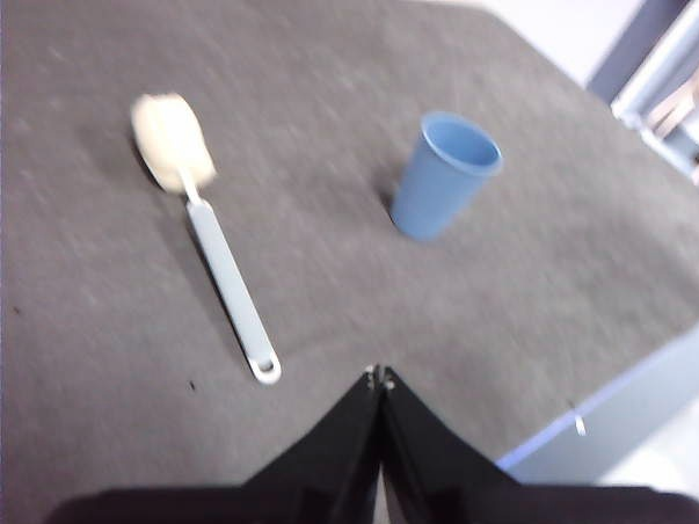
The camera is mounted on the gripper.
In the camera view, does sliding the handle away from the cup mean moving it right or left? left
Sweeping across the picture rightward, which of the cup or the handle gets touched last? the cup
